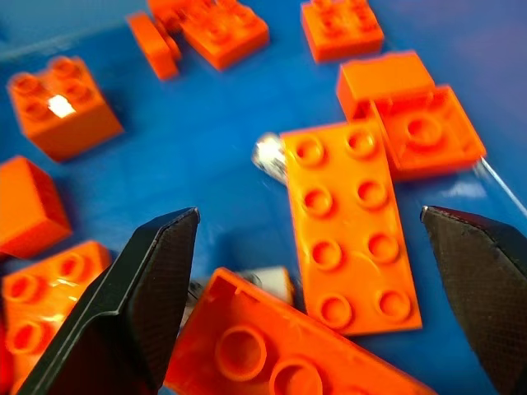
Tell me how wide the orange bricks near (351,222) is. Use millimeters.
~31 millimeters.
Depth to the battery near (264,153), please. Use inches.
~4.6 inches.
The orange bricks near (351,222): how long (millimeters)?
~62 millimeters.
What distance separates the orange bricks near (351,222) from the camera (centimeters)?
~9.5 centimeters.
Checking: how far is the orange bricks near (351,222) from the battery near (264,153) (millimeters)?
~41 millimeters.
